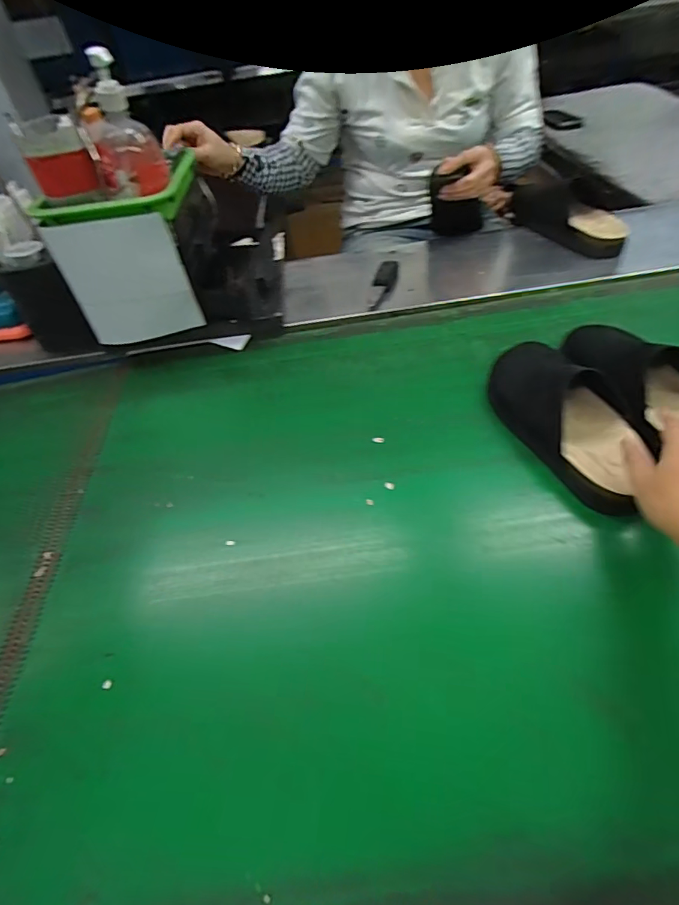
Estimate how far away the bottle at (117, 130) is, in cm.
61.2
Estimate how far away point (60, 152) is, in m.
0.590
